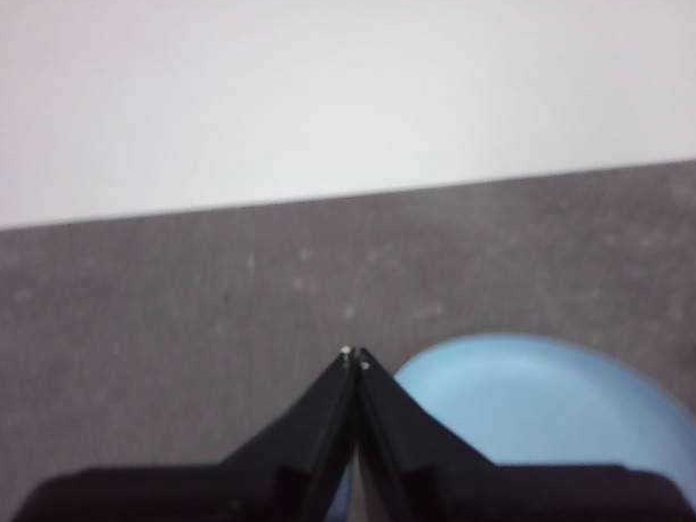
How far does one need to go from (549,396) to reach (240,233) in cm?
43.7

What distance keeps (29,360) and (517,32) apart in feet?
2.411

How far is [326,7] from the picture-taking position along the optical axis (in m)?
0.687

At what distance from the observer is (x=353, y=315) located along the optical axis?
1.646 ft

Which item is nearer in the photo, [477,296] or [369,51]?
[477,296]

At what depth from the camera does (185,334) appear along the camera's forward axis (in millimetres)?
481

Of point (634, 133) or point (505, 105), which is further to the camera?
point (634, 133)

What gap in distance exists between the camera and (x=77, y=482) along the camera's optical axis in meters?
0.056

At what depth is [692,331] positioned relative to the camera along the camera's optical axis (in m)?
0.470

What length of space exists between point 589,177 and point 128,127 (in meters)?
0.709

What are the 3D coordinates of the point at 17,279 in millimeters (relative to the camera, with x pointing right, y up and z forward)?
(-365, -20, 583)

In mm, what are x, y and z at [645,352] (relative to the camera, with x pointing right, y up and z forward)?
(254, -78, 443)

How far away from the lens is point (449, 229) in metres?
0.684

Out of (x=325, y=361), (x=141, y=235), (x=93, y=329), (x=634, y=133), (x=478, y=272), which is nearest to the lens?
(x=325, y=361)

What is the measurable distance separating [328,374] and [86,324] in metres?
0.455

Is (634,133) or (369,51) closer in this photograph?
(369,51)

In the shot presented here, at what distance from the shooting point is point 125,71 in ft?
2.183

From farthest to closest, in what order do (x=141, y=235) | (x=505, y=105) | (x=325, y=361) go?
(x=505, y=105) → (x=141, y=235) → (x=325, y=361)

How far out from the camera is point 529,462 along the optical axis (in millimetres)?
335

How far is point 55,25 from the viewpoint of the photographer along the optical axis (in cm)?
62.6

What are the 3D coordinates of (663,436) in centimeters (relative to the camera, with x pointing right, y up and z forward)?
(20.9, -11.7, 34.3)

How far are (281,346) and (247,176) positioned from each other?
37.2cm

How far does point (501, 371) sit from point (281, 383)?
0.175 m
